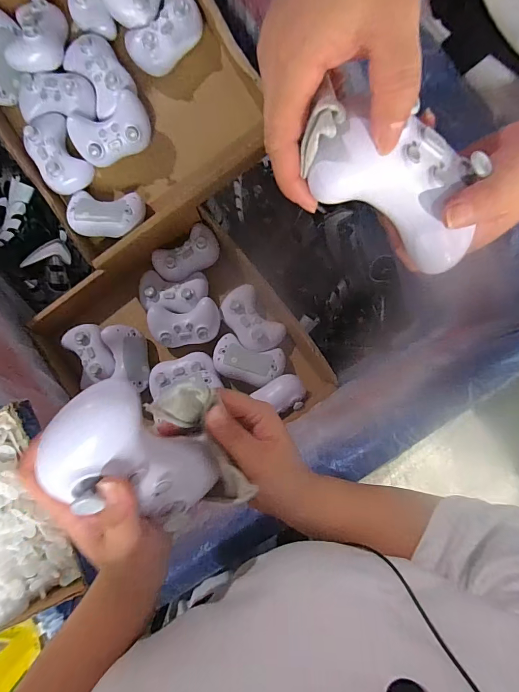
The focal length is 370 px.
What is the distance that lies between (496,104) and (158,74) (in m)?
0.469

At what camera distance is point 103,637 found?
222mm

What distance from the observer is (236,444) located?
23.4 cm

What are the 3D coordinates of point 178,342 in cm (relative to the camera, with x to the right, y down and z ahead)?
(-12.9, -0.5, 57.9)

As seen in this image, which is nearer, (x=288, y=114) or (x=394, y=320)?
(x=288, y=114)

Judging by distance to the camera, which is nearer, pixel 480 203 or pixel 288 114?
pixel 288 114

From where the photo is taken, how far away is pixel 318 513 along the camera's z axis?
0.856 feet

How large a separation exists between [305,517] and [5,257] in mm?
682

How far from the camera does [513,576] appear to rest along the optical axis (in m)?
0.226

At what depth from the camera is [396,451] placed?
0.331 meters

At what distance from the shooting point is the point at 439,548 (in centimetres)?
26.9

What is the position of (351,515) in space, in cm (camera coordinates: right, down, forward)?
(6.8, 12.7, 27.1)

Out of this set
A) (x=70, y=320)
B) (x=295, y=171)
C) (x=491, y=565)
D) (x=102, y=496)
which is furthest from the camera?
(x=70, y=320)

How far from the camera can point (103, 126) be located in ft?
1.746

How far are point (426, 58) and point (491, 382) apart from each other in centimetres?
28.7

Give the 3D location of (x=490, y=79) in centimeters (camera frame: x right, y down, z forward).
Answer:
(18.8, -21.6, 31.6)

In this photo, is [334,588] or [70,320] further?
[70,320]

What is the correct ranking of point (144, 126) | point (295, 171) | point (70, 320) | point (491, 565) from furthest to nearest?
1. point (70, 320)
2. point (144, 126)
3. point (491, 565)
4. point (295, 171)

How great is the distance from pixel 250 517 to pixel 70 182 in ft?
1.781

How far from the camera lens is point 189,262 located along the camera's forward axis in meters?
0.602

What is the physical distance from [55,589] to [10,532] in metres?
0.073

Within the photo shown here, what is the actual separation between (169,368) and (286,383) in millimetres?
187

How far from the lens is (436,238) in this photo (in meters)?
0.216
